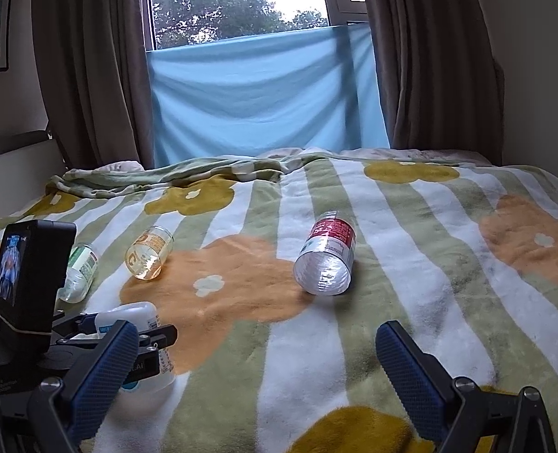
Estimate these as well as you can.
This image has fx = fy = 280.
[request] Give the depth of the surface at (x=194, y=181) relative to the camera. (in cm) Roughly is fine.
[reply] 73 cm, roughly.
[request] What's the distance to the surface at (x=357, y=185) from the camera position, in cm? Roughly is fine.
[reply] Maybe 55 cm.
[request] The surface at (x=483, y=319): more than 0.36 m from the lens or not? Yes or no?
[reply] No
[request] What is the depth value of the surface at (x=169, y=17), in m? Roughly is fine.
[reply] The depth is 0.97 m.
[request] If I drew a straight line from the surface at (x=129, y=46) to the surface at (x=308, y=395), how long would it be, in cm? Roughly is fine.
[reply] About 125 cm.
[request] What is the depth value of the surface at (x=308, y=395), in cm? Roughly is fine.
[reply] Approximately 18 cm.
